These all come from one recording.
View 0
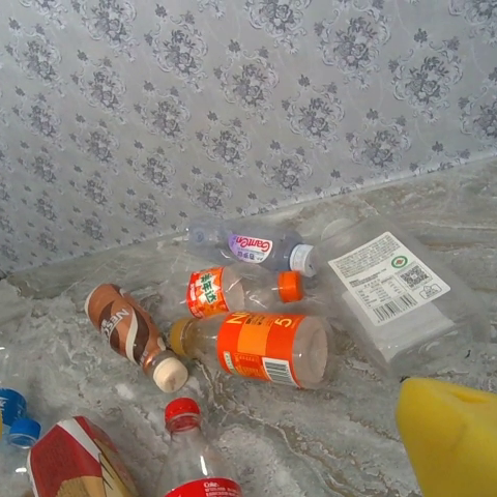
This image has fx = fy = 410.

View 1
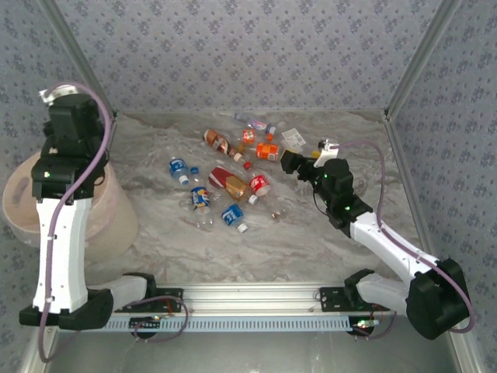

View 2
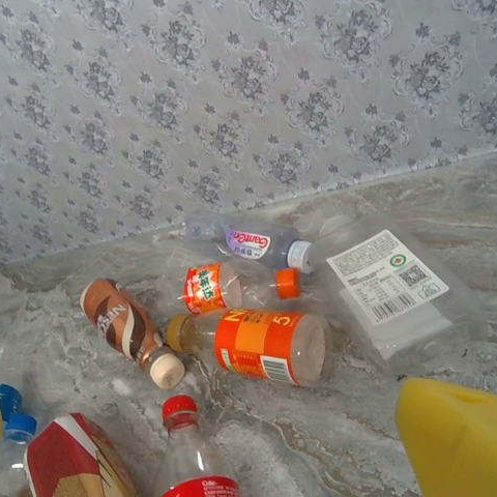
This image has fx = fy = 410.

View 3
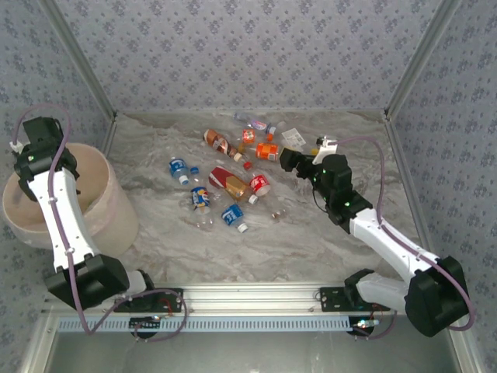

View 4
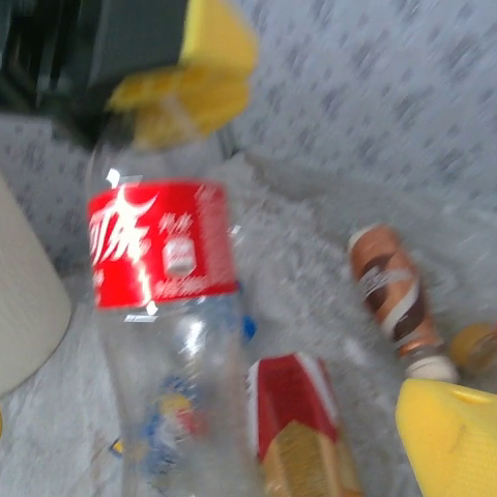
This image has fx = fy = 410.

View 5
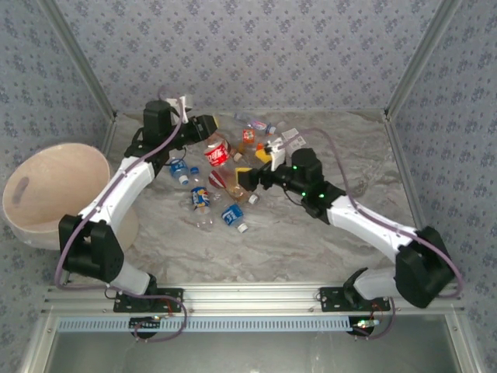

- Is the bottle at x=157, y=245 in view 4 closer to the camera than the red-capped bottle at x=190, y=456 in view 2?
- Yes
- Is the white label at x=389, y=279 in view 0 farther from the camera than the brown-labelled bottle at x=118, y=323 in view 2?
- No
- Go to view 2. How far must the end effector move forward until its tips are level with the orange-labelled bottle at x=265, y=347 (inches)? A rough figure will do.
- 7 inches
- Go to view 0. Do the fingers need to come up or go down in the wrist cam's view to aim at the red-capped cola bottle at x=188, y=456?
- Down
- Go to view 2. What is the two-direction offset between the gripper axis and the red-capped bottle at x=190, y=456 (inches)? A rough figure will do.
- Left 0 inches, down 8 inches
